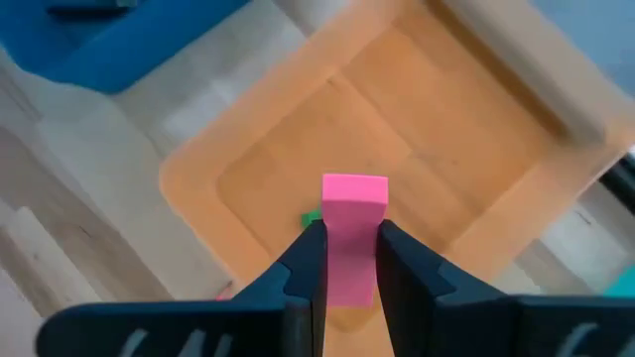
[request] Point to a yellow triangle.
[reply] Not visible.
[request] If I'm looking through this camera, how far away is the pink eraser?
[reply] 0.103 m.
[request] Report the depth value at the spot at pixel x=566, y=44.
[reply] 0.206 m.
